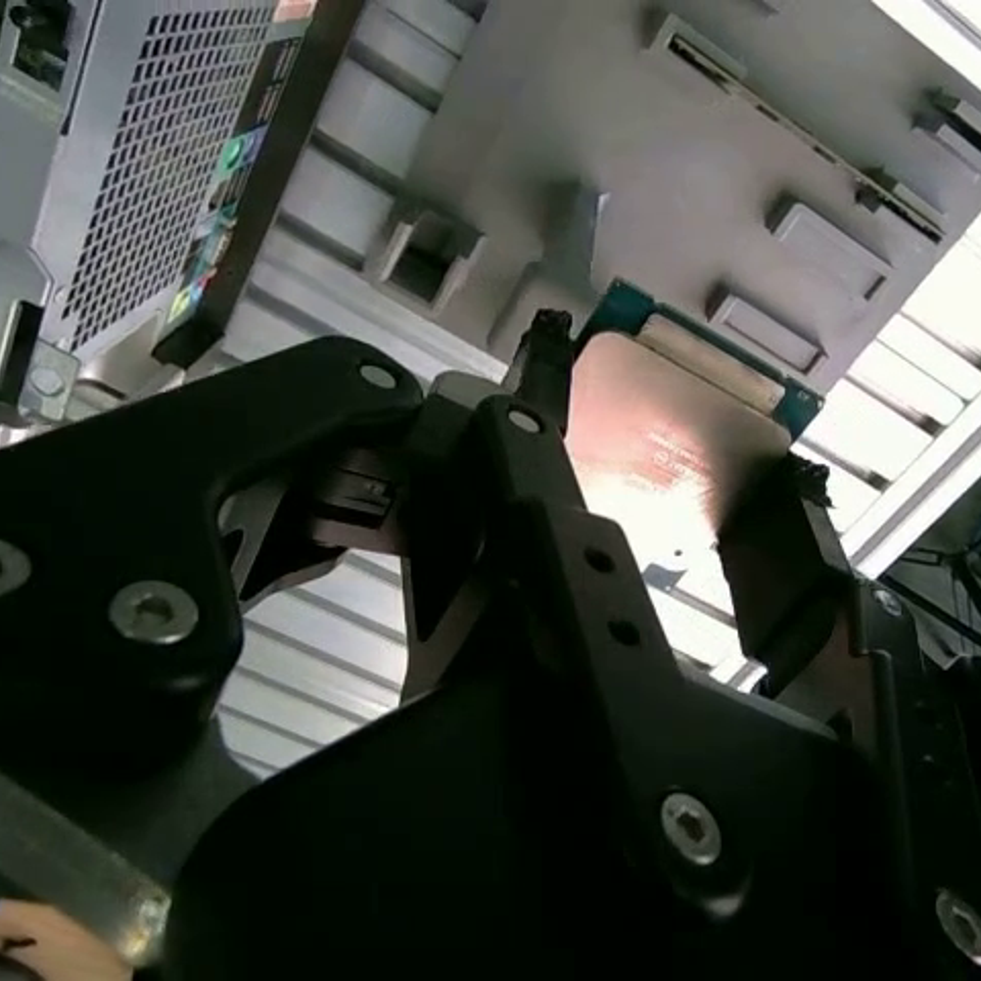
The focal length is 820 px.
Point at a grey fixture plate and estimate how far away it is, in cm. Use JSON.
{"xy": [569, 90], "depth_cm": 32.7}
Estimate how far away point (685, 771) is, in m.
0.067
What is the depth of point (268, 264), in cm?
37.2
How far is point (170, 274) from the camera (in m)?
0.307
